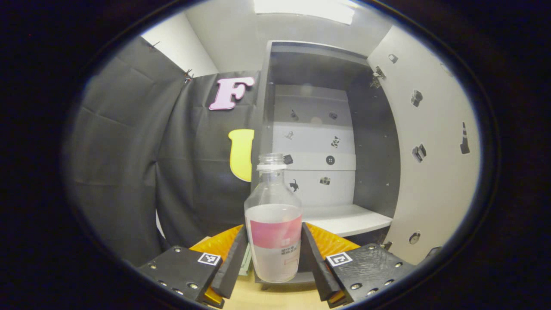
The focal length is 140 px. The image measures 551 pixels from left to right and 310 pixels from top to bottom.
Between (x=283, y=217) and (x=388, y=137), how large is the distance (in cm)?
41.7

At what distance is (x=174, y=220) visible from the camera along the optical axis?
65.5 cm

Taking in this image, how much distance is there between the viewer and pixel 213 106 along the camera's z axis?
0.82 m

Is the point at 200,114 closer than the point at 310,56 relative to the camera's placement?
No

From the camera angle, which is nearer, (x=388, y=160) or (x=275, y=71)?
(x=388, y=160)

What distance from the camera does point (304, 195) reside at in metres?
0.52

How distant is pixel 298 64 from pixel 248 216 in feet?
1.86

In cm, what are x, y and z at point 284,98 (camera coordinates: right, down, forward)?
(4.7, -31.2, 60.5)

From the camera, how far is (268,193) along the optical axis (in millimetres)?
119

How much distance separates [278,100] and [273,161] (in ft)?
1.85

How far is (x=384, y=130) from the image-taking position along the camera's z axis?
1.076 feet

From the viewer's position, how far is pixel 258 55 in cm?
172.8

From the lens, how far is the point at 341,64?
0.36 metres

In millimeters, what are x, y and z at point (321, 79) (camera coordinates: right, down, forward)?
(218, -408, 527)

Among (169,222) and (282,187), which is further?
(169,222)

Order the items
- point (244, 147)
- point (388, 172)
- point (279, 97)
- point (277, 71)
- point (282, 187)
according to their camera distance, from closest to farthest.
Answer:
point (282, 187)
point (388, 172)
point (277, 71)
point (279, 97)
point (244, 147)

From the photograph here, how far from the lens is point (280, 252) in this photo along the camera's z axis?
0.10 m

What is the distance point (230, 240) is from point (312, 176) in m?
0.47

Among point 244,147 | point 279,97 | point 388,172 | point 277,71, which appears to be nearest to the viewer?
point 388,172

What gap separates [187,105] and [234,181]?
2.424 feet

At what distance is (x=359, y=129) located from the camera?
19.80 inches

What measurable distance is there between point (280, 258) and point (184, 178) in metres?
0.83

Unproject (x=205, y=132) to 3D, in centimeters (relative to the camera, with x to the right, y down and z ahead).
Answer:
(-43.6, -17.0, 77.4)
